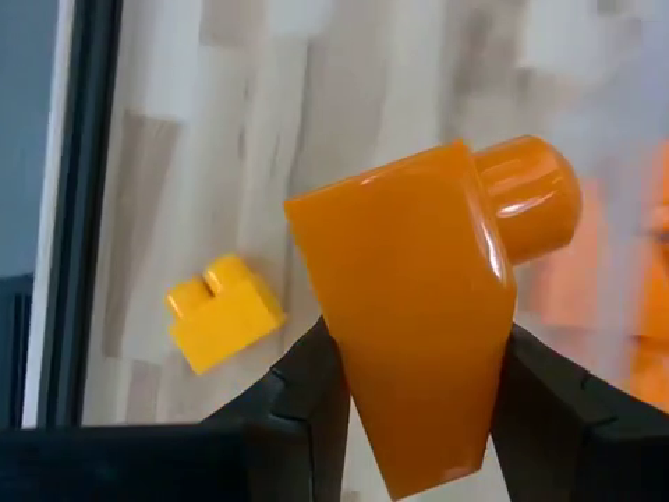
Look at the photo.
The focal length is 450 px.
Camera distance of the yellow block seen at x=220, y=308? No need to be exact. It's about 29 centimetres away.
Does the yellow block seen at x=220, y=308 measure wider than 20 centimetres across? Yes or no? no
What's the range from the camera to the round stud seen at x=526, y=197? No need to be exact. The camera is 9 centimetres from the round stud seen at x=526, y=197.
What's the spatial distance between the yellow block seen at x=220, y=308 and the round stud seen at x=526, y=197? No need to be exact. Approximately 24 centimetres.
